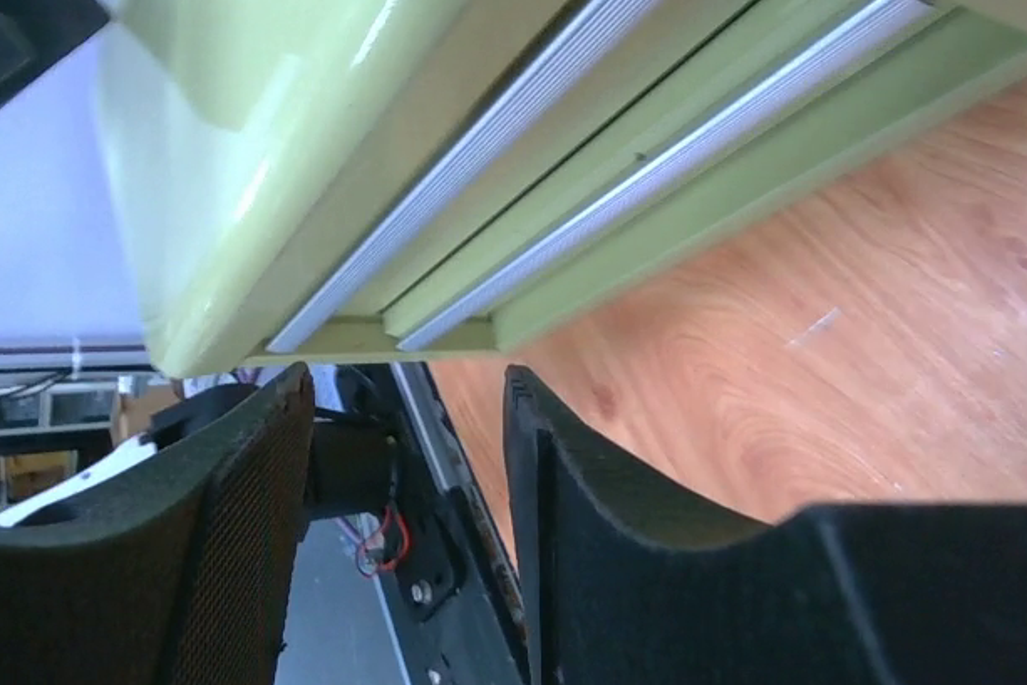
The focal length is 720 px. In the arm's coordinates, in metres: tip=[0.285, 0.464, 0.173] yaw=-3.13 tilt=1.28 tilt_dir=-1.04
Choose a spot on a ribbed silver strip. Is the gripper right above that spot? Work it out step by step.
Ribbed silver strip: pixel (897, 7)
Spot straight below the gripper: (844, 377)
Gap right in the image ≈ 0.058 m
Gap up in the image ≈ 0.078 m
Image right, in the arm's axes = (cos(yaw), sin(yaw)) = (cos(-3.13), sin(-3.13)) = (-1.000, -0.012)
Image up, in the arm's axes = (-sin(yaw), cos(yaw)) = (0.012, -1.000)
Move = gap right × image right + gap up × image up = 0.058 × (-1.000, -0.012) + 0.078 × (0.012, -1.000) = (-0.057, -0.079) m
Goal = tip + move = (0.285, 0.464) + (-0.057, -0.079) = (0.228, 0.385) m
Distance to move = √((-0.057)² + (-0.079)²) = 0.097 m
Lined up (within 0.02 m)? 0.097 ≥ 0.02, so no
